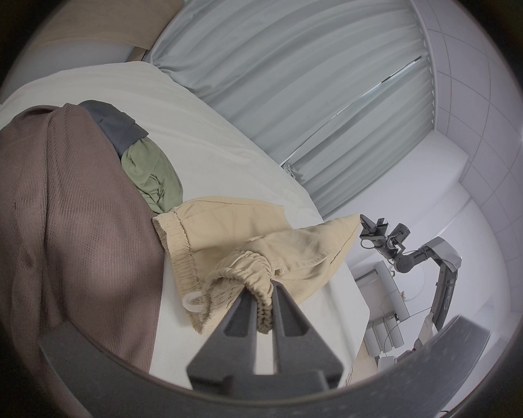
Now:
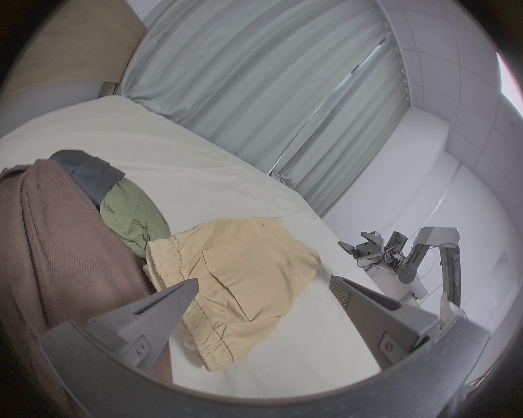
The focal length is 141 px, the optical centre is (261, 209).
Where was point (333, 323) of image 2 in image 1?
[316, 315]
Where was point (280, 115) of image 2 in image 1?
[303, 110]
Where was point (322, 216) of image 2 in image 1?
[325, 217]
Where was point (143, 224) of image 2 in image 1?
[160, 180]
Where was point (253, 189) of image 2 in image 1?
[264, 176]
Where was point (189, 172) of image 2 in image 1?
[206, 145]
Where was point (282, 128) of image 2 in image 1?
[302, 123]
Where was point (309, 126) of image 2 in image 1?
[329, 126]
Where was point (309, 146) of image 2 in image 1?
[325, 146]
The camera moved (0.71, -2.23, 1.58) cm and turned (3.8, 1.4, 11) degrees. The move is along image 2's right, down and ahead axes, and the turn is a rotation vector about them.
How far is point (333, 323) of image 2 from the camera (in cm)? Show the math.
Same point in image 1: (316, 315)
Lens distortion: too large to triangulate
Depth by eye ~ 28.1 cm
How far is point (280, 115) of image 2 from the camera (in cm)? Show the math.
Same point in image 1: (303, 110)
Lens distortion: too large to triangulate
Depth by eye ~ 104.1 cm
